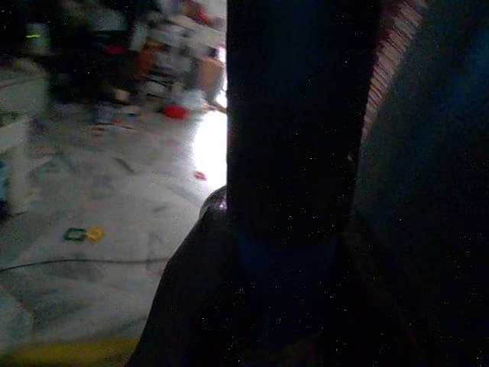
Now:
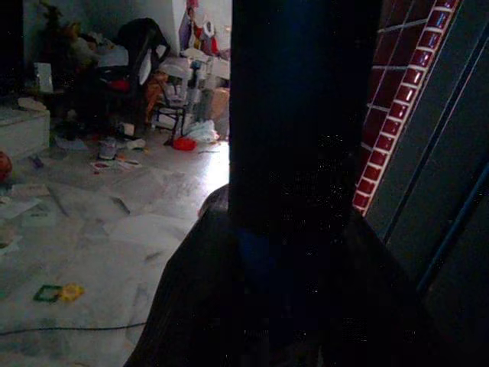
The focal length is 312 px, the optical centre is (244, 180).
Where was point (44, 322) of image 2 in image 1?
[77, 255]
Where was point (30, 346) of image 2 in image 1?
[70, 272]
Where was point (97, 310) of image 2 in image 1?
[119, 248]
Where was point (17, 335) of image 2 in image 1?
[58, 263]
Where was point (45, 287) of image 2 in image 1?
[71, 229]
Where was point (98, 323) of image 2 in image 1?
[122, 258]
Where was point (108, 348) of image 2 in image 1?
[133, 276]
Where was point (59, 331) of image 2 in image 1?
[91, 262]
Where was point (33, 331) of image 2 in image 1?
[69, 261]
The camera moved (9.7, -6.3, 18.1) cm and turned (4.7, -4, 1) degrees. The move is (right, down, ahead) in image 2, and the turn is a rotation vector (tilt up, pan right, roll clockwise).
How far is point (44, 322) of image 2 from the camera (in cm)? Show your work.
In image 1: (77, 255)
Lens distortion: small
Without the rotation = (77, 255) rotated by (-4.7, 4, -1) degrees = (102, 282)
Shift in x = 102 - 44 = 58 px
Pixels from centre = 102 - 244 = -142 px
Depth = (focal length * move right - pixels from centre * move ahead) / shift = (312 * 9.7 - (-142) * 18.1) / 58 = (3026.4 - (-2570.2)) / 58 = 5596.6 / 58 = 96.5 cm
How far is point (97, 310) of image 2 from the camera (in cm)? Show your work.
In image 1: (119, 248)
Lens distortion: small
Without the rotation = (119, 248) rotated by (-4.7, 4, -1) degrees = (143, 275)
Shift in x = 143 - 97 = 46 px
Pixels from centre = 143 - 244 = -101 px
Depth = (focal length * move right - pixels from centre * move ahead) / shift = (312 * 9.7 - (-101) * 18.1) / 46 = (3026.4 - (-1828.1)) / 46 = 4854.5 / 46 = 105.5 cm
